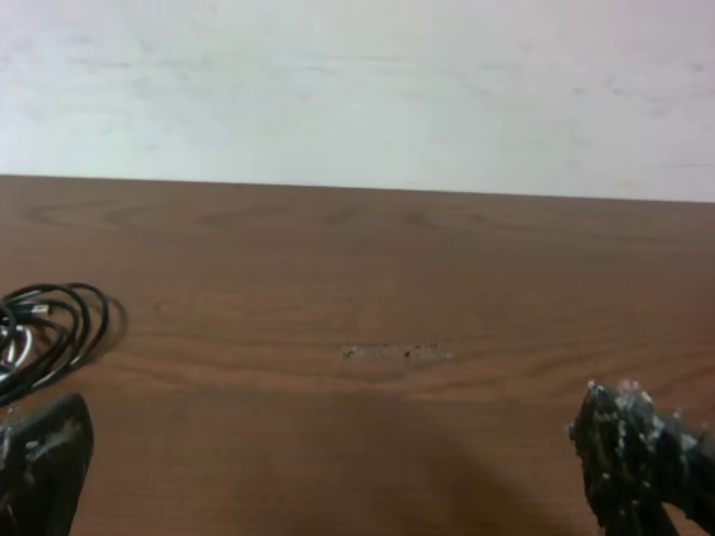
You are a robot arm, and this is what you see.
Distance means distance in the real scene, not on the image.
> So how far is the point at (697, 36) from the point at (219, 262)?
56.3 centimetres.
> From the camera's viewpoint, is the point at (219, 262) closer in than the point at (72, 167)? Reply YES or NO.
YES.
> The point at (529, 233) vs the point at (73, 305), which is nearer the lens?
The point at (73, 305).
> Any idea how far the point at (529, 233) is from the point at (358, 230)?
18.6 centimetres.
> please estimate depth for the point at (30, 66)
52.3 centimetres.
> How far is the point at (697, 36) from where the picture was taken?
54.5 centimetres.
> please estimate depth for the point at (358, 230)
51.8 centimetres.
